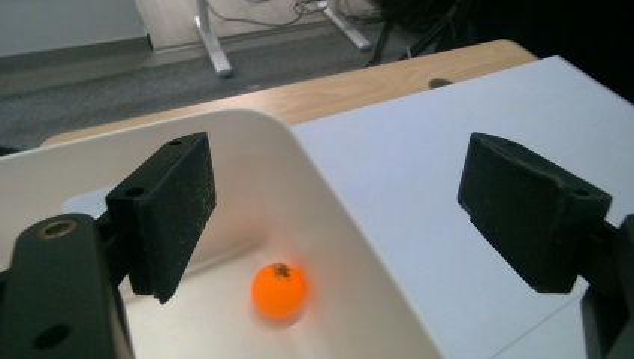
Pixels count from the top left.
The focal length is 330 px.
Input: Would the orange ball at (280,292) go between two walls 0.09 metres apart?
Output: yep
Input: How far does the camera sit from the orange ball at (280,292) in m?
Output: 0.239 metres
Input: How far from the camera would you say the bin at (314,186) is in m?
Output: 0.176 metres
